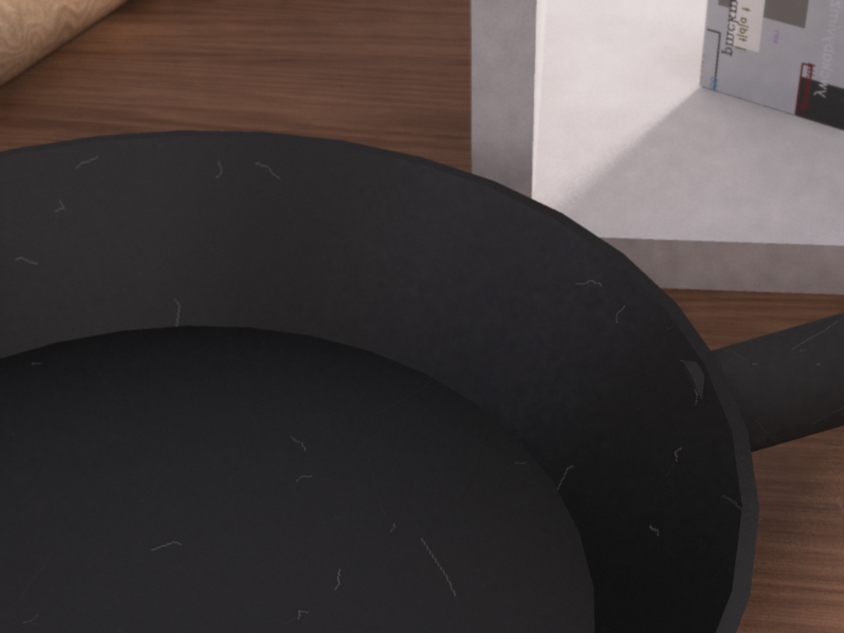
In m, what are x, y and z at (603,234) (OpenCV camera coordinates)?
(0.047, -0.021, 0.393)

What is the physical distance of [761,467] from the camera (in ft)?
1.124

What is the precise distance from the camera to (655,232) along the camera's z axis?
0.393 metres

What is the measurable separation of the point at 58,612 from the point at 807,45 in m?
0.256

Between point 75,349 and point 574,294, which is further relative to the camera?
point 75,349

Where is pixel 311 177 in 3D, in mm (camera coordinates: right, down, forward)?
(-27, -34, 375)

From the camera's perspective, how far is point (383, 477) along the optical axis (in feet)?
1.105

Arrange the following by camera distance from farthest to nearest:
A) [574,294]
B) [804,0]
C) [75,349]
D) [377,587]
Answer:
[804,0], [75,349], [574,294], [377,587]

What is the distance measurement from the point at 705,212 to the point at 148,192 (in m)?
0.144

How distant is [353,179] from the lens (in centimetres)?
37.2

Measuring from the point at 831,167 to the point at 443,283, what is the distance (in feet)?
0.408

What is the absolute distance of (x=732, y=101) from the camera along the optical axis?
44.8 cm

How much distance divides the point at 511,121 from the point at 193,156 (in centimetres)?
8.0

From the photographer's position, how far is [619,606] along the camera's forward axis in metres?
0.295

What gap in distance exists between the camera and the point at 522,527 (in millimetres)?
323

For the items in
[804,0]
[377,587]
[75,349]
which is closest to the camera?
[377,587]

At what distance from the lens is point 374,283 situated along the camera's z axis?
37.2cm

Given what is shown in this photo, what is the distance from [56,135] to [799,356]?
0.263 metres

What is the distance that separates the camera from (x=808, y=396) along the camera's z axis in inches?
11.71

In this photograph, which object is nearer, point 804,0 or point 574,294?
point 574,294

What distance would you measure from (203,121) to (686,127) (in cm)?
15.0

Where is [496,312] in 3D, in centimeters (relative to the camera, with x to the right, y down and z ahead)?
(1.7, -0.1, 35.4)

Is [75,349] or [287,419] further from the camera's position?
[75,349]
